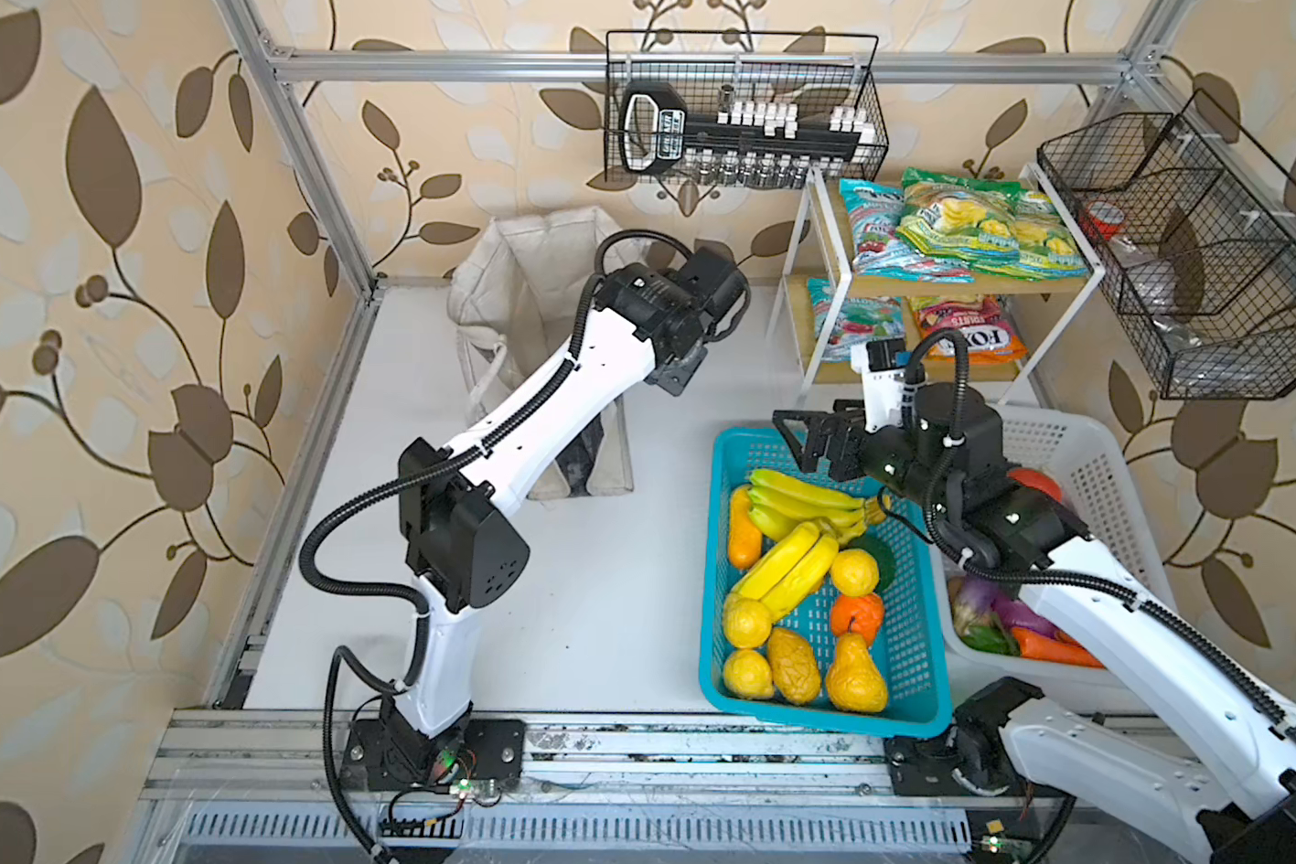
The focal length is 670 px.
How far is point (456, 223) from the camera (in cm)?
116.2
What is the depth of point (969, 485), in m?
0.571
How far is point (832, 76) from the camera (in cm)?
92.5
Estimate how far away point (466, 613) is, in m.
0.544
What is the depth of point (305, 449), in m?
1.069
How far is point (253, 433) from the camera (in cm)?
94.2
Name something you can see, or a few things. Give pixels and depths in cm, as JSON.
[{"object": "green yellow tea packet", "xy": [946, 216], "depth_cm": 75.7}, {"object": "green pepper", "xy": [990, 636], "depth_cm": 77.5}, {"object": "black keyboard toy in basket", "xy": [749, 138], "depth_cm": 84.5}, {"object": "green yellow packet", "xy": [1047, 247], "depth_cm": 76.2}]
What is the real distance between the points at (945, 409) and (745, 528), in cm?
37.9
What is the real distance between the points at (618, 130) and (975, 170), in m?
0.615
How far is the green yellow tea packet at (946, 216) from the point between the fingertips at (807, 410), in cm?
26.8
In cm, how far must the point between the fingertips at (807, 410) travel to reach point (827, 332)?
10.5
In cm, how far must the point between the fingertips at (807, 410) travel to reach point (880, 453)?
12.5
